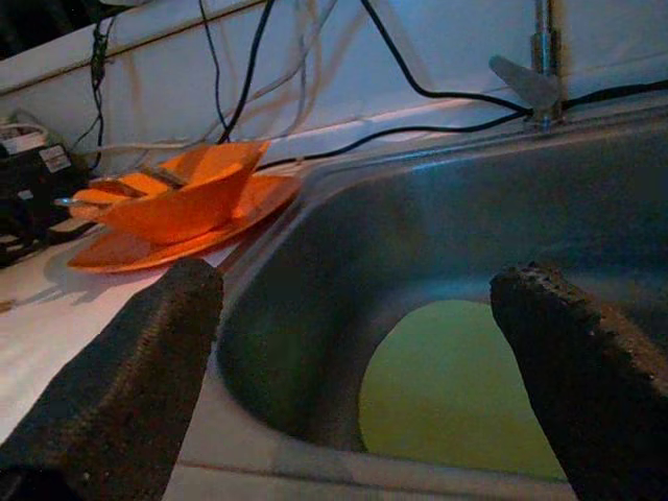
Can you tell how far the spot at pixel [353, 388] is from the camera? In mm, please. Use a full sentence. The scene depth at the spot at pixel [353, 388] is 412 mm.
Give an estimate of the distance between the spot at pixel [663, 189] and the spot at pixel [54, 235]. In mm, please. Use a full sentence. The 3D distance between the spot at pixel [663, 189] and the spot at pixel [54, 235] comes to 681 mm.
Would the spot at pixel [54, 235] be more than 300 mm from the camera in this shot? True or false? True.
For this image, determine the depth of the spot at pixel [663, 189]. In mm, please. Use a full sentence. The estimated depth of the spot at pixel [663, 189] from the camera is 388 mm.
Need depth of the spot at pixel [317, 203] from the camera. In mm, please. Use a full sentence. The camera is separated from the spot at pixel [317, 203] by 435 mm.
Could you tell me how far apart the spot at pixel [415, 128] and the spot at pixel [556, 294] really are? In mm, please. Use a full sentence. Measured point to point, the spot at pixel [415, 128] and the spot at pixel [556, 294] are 471 mm apart.
